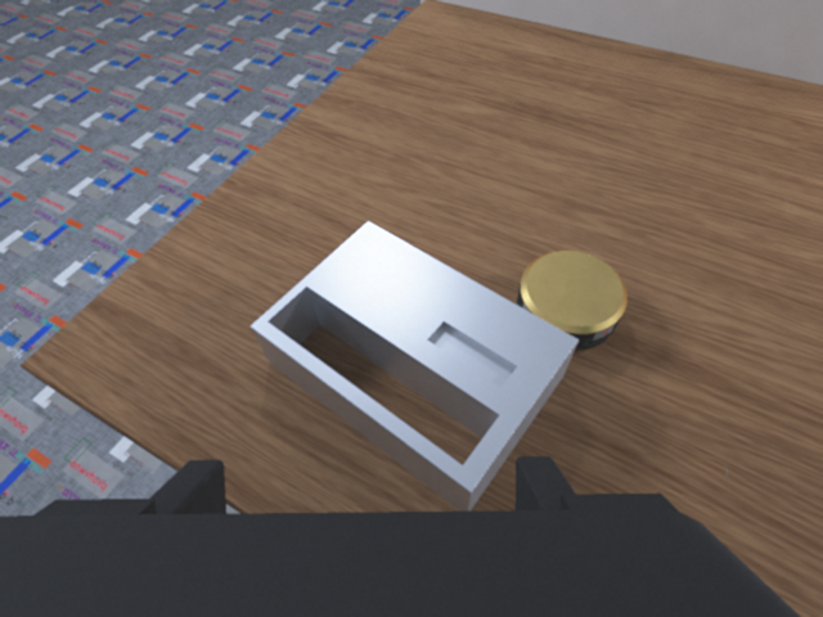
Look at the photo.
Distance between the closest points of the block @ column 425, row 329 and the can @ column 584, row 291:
1.4 cm
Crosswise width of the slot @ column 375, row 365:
4.2 cm
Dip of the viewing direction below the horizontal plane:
55°
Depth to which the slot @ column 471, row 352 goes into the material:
0.6 cm
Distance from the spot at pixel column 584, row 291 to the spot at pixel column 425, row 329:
13.9 cm
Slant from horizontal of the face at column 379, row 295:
0°
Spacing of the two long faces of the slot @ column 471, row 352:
2.0 cm
